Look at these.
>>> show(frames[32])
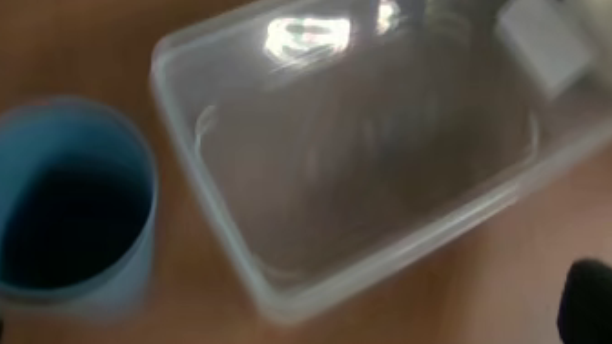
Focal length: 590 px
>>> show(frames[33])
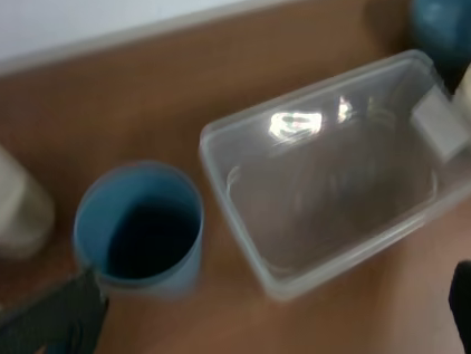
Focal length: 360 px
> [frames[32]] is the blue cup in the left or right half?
Left.
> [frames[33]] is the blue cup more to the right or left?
Left.
